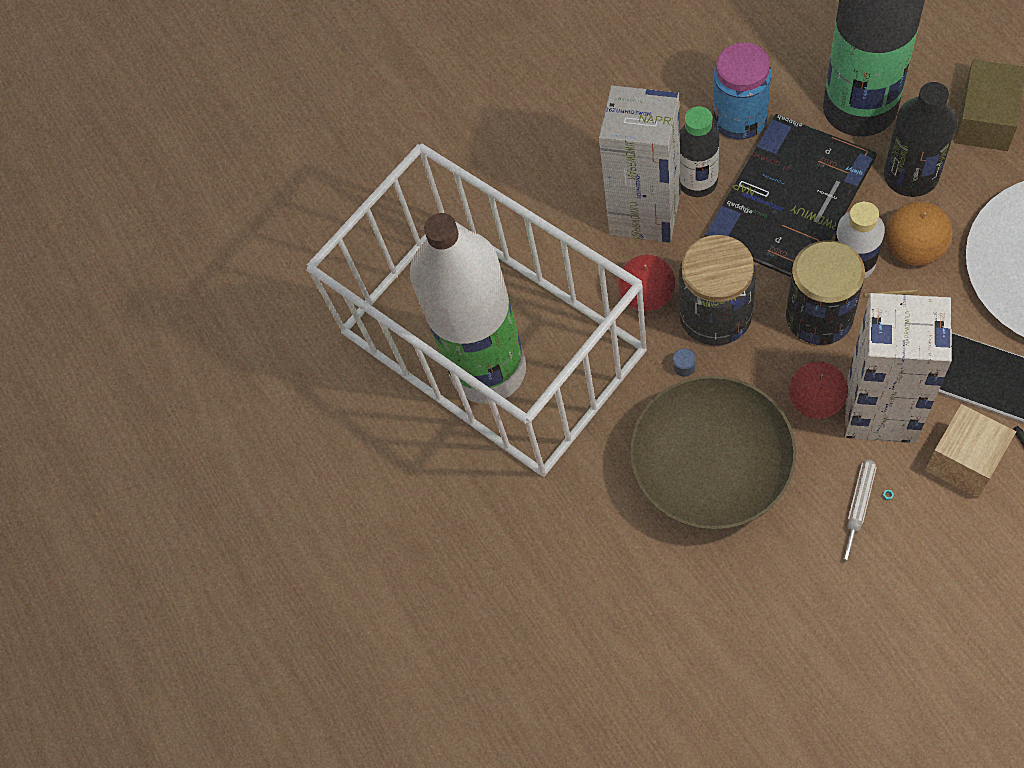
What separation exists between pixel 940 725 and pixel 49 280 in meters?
1.142

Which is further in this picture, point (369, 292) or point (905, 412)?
point (369, 292)

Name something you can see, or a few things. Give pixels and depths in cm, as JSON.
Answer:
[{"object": "jar", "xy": [716, 290], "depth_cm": 133.9}, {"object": "bottle", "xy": [468, 306], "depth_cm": 124.0}]

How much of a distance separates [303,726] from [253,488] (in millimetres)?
273

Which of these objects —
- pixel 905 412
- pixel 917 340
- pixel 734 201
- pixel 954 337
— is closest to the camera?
pixel 917 340

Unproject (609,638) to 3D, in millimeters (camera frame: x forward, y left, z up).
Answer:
(1323, -100, -262)

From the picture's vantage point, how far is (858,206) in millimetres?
1375

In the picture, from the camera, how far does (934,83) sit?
4.484ft

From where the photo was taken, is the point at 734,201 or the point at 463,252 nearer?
the point at 463,252

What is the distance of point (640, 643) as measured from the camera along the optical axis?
131.7cm

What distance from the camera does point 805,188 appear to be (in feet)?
4.912

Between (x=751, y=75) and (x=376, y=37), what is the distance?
0.514 m

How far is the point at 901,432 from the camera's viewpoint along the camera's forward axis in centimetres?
134.5

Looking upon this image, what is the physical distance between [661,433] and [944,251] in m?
0.373

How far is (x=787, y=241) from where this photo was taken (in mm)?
1472

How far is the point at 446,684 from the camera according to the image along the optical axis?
1.324 metres

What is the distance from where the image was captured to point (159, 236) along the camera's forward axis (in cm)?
159.7

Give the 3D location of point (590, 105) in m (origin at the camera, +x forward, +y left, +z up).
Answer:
(1.596, -0.097, 0.346)
